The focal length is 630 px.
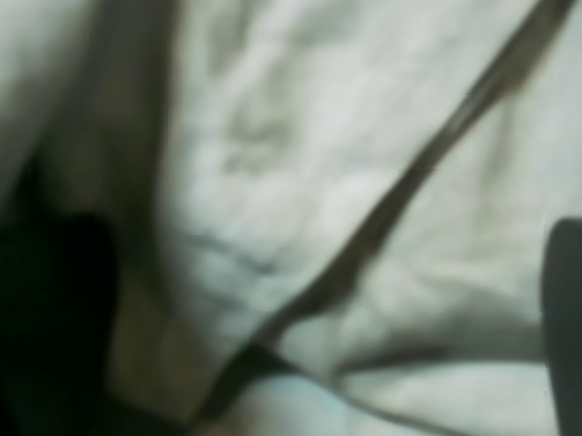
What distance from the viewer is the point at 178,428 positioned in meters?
0.13

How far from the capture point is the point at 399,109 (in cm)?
11.2

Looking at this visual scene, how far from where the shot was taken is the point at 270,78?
11.2 cm

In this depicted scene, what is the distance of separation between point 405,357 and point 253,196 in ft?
0.15

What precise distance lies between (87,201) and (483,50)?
7.4 centimetres

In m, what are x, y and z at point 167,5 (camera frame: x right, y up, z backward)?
(-0.020, 0.034, -0.109)

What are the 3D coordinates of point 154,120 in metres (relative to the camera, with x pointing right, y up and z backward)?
(-0.023, 0.016, -0.110)

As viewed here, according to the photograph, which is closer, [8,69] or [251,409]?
[8,69]

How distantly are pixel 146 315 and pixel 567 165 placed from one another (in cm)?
8.3

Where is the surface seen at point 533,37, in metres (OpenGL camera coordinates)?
(0.046, 0.034, -0.120)

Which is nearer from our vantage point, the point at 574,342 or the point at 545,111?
the point at 574,342

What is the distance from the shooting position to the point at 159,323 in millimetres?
121

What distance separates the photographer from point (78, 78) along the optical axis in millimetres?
99

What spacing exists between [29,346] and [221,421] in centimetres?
6.6

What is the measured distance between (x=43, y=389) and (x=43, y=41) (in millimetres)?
47

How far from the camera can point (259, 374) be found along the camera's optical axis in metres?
0.14

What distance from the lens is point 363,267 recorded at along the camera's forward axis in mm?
115

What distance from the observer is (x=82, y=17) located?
0.310 ft

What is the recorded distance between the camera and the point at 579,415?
0.260ft

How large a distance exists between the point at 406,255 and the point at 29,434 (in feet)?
0.22

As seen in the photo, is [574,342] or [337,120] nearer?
[574,342]
